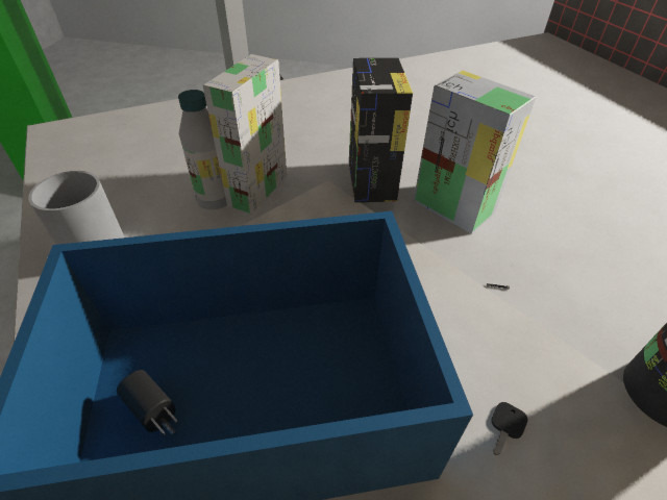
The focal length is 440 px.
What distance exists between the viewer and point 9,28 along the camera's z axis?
1552mm

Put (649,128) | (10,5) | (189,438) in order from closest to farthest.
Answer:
(189,438)
(649,128)
(10,5)

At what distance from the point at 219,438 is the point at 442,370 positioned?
0.207m

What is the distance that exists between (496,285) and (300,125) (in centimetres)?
43.6

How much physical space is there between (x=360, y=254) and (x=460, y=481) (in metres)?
0.215

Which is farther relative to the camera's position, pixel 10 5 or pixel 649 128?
pixel 10 5

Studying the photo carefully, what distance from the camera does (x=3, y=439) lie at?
10.81 inches

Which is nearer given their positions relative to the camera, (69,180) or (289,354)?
(289,354)

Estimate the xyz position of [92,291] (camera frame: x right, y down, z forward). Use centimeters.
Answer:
(-22.5, 3.8, 41.3)

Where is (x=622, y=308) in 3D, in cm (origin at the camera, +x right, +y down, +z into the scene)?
(32.1, 6.5, 49.2)

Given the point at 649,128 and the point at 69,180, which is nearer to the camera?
the point at 69,180

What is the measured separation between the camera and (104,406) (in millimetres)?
400

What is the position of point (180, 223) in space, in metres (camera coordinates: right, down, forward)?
(-0.201, -0.035, 0.582)

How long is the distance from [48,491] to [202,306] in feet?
0.716

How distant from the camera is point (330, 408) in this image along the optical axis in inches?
15.79

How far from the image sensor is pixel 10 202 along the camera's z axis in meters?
1.801

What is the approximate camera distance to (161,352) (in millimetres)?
440

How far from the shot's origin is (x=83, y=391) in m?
0.387

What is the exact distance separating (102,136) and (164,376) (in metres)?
0.487

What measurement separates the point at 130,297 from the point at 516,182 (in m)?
0.539

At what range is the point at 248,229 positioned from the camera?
39.6 cm

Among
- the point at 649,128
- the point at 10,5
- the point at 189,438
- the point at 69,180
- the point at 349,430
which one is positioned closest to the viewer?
the point at 349,430

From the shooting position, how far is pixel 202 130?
0.524 meters
